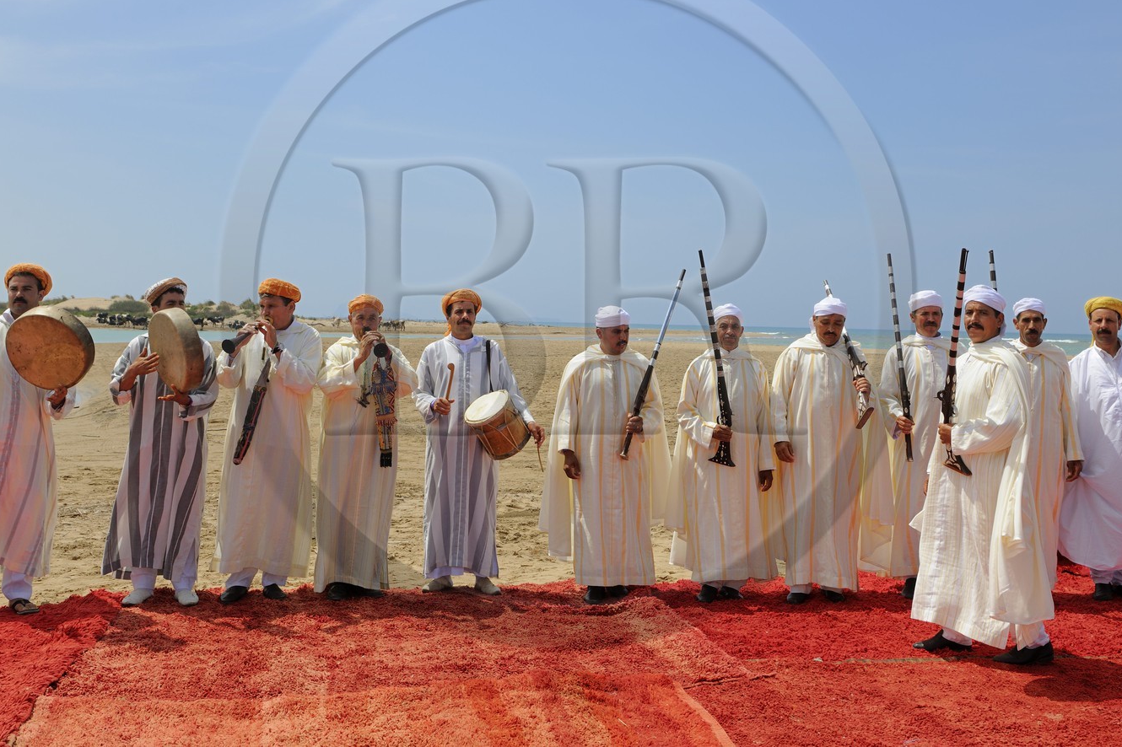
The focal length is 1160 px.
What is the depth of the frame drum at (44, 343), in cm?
570.0
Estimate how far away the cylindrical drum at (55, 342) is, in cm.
570.0
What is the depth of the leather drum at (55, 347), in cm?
570.0
